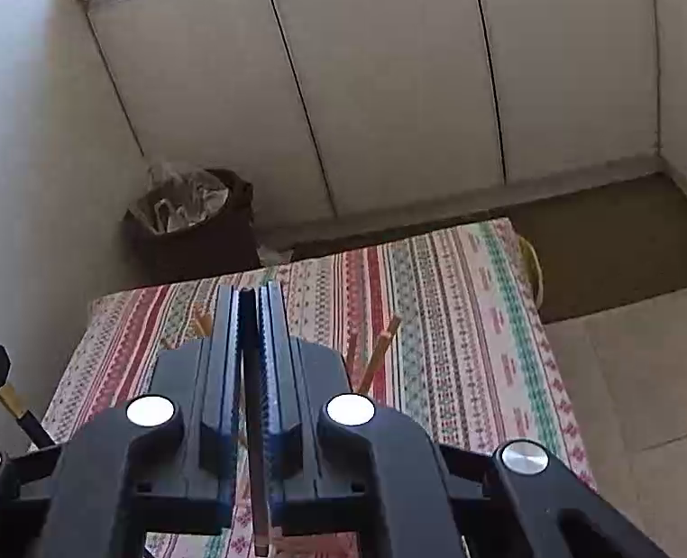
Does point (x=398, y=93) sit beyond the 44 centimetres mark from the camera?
yes

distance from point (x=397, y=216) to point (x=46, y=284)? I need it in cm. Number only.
79.2

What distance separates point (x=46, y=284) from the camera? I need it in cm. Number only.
82.9

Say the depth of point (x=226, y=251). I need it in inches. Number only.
42.9

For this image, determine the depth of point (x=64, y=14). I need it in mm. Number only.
917

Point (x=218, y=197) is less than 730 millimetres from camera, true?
no

